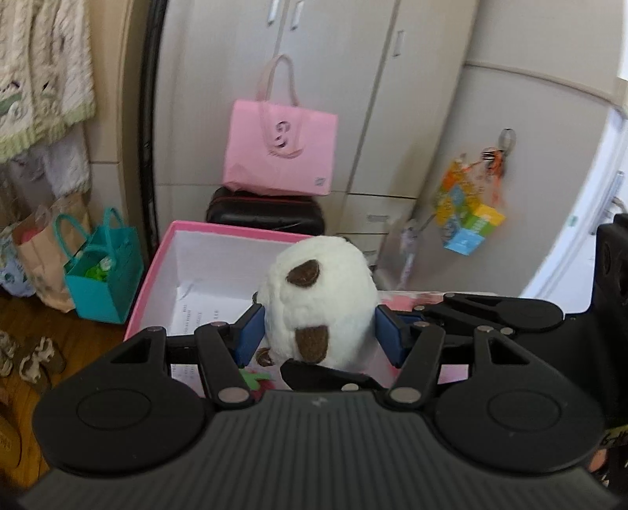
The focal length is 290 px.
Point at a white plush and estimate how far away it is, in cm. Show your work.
Location: (341, 301)
Endpoints: (256, 299), (377, 305)
Apparent span = √((377 - 256)² + (305 - 299)²) = 121 px
Actual span ≈ 6.2 cm
Depth = focal length × actual span / apparent span = 290 × 6.2 / 121 = 14.9 cm
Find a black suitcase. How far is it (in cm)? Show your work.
Location: (297, 215)
Endpoints: (209, 203), (323, 217)
Apparent span = √((323 - 209)² + (217 - 203)²) = 115 px
Actual span ≈ 34.3 cm
Depth = focal length × actual span / apparent span = 290 × 34.3 / 115 = 86.5 cm
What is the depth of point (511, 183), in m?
0.745
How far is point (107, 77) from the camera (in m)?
0.673
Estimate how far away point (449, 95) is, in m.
0.957
